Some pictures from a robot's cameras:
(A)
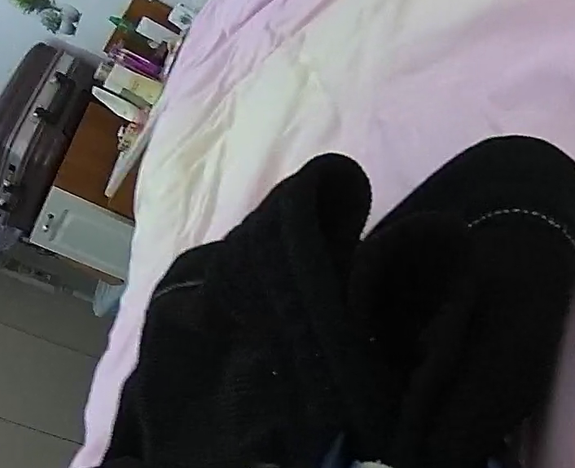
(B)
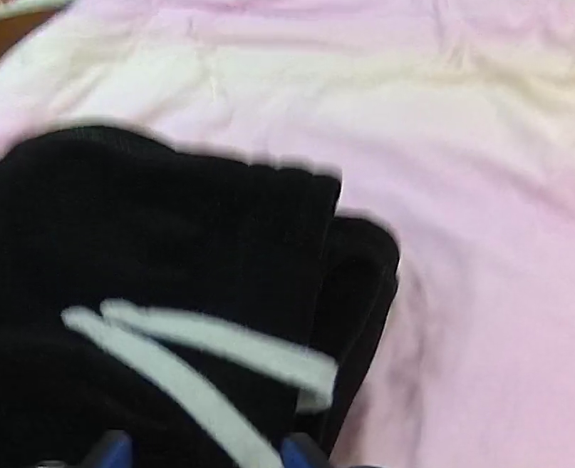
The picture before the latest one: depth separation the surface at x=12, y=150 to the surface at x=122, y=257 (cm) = 30.0
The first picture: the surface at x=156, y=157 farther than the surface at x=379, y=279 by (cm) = 51.9
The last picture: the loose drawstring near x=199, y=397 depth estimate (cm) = 19.4
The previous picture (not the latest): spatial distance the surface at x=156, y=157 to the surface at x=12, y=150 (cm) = 107.0
